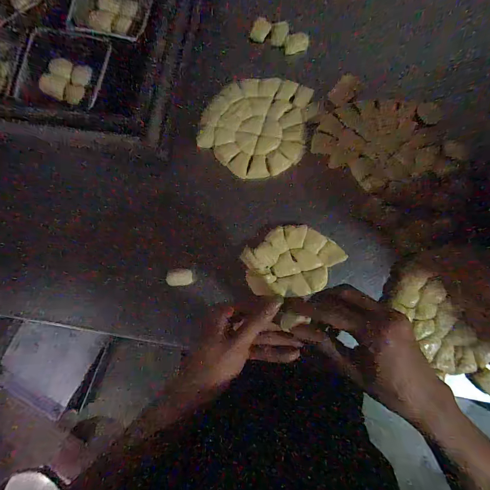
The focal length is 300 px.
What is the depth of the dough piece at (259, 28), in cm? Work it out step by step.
Endpoints: (266, 19), (252, 41)
Actual size ~ 4.7 cm
Size in pixels = sqrt((266 - 252)**2 + (41 - 19)**2) = 26 px
Depth = focal length * actual size / size in pixels = 300 * 4.7 / 26 = 54.2 cm
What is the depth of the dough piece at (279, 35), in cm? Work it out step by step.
Endpoints: (282, 21), (277, 47)
Actual size ~ 4.8 cm
Size in pixels = sqrt((282 - 277)**2 + (47 - 21)**2) = 26 px
Depth = focal length * actual size / size in pixels = 300 * 4.8 / 26 = 55.4 cm
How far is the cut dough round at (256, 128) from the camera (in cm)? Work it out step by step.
Endpoints: (202, 113), (315, 113)
Actual size ~ 19.6 cm
Size in pixels = 315 - 202 = 113 px
Depth = focal length * actual size / size in pixels = 300 * 19.6 / 113 = 52.0 cm
